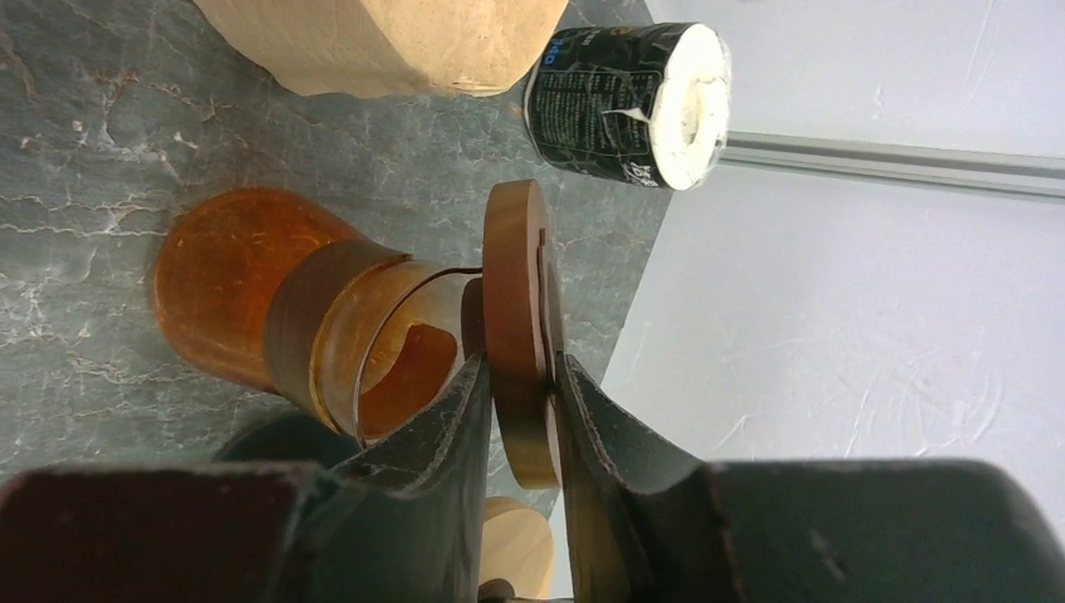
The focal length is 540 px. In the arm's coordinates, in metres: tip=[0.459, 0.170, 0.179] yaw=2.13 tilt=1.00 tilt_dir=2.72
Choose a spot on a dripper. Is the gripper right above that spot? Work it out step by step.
Dripper: at (513, 251)
Spot straight below the gripper: (250, 264)
Offset right in the picture ~ -0.007 m, ignoring height (the point only appears right of the landing spot because of the viewpoint)
Offset up in the picture ~ 0.035 m
Picture right, in the arm's axes = (cos(yaw), sin(yaw)) = (cos(2.13), sin(2.13)) = (-0.531, 0.848)
Picture up, in the arm's axes = (-sin(yaw), cos(yaw)) = (-0.848, -0.531)
Move = offset right * picture right + offset up * picture up = -0.007 * (-0.531, 0.848) + 0.035 * (-0.848, -0.531) = (-0.026, -0.025) m
Goal = tip + move = (0.459, 0.170) + (-0.026, -0.025) = (0.433, 0.145) m
Length of the move = sqrt((-0.026)**2 + (-0.025)**2) = 0.036 m
Lined up (within 0.02 m)? 0.036 >= 0.02, so no
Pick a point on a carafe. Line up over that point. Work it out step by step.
Carafe: at (239, 302)
Spot straight below the gripper: (250, 264)
Offset right in the picture ~ -0.010 m
Offset up in the picture ~ -0.013 m
Picture right, in the arm's axes = (cos(yaw), sin(yaw)) = (cos(2.13), sin(2.13)) = (-0.531, 0.848)
Picture up, in the arm's axes = (-sin(yaw), cos(yaw)) = (-0.848, -0.531)
Move = offset right * picture right + offset up * picture up = -0.010 * (-0.531, 0.848) + (-0.013) * (-0.848, -0.531) = (0.016, -0.002) m
Goal = tip + move = (0.459, 0.170) + (0.016, -0.002) = (0.475, 0.168) m
Length of the move = sqrt(0.016**2 + (-0.002)**2) = 0.016 m
Lined up to begin with (within 0.02 m)? 0.016 < 0.02, so yes
